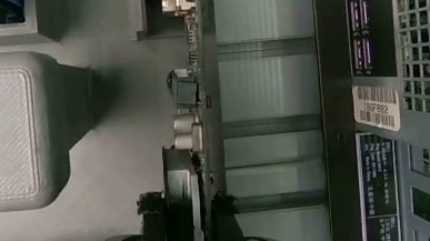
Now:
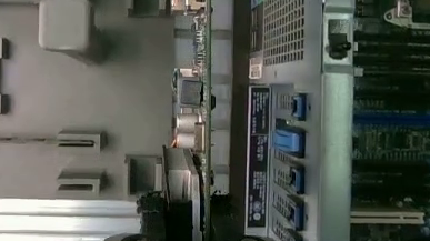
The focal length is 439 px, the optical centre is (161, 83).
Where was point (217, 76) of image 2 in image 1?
[293, 118]
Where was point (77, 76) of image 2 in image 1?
hidden
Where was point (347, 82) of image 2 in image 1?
out of view
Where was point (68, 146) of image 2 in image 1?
out of view
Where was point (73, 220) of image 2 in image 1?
out of view
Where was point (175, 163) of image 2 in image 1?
on the gripper
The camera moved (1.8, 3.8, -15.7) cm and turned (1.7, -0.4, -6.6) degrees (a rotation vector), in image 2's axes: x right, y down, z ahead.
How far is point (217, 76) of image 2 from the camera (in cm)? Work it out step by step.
Match in image 1: (293, 118)
Lens distortion: small
With the camera's turn undone = (293, 118) rotated by (-1.7, 0.4, 6.6) degrees = (291, 146)
Parallax in x = 291 - 217 = 74 px
Pixels from centre = 291 - 161 = 130 px
Depth = (focal length · move right - pixels from centre · move ahead) / parallax = (439 · 1.8 - 130 · (-15.7)) / 74 = (790.2 - (-2041)) / 74 = 2831.2 / 74 = 38.3 cm
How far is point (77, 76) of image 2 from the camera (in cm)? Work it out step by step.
Match in image 1: hidden, so can't triangulate
Depth ≈ 37.0 cm
